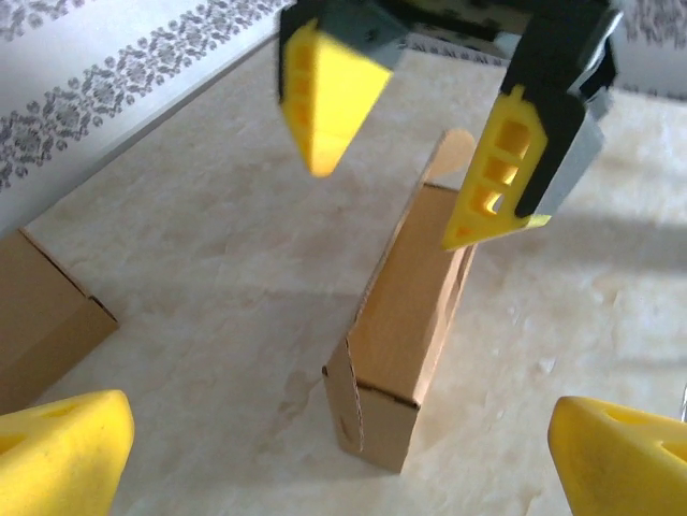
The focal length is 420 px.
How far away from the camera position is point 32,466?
2.59 inches

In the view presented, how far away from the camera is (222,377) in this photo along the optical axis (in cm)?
38.1

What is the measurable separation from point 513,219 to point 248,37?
76.5 centimetres

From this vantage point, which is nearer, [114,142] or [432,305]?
[432,305]

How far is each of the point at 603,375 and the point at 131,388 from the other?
1.351 ft

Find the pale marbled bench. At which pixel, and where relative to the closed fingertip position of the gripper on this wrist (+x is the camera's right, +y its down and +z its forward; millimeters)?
(216, 270), offset (-131, -25, 364)

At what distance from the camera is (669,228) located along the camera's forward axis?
438 mm

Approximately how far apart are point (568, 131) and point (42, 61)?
608 mm

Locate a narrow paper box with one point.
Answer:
(403, 324)

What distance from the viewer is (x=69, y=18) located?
51.3 cm

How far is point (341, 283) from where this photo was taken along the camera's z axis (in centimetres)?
43.2

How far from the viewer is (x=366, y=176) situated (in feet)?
1.734

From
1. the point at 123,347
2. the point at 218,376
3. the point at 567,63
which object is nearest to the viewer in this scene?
the point at 567,63

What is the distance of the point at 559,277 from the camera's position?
0.414m

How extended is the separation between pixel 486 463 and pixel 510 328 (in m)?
0.123

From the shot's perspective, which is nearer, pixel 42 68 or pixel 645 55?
pixel 42 68

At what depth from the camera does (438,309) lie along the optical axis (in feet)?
0.747

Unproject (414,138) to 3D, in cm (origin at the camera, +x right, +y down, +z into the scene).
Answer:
(10.6, -16.6, 56.8)

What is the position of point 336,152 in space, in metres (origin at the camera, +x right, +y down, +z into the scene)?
(0.000, -0.053, 0.205)
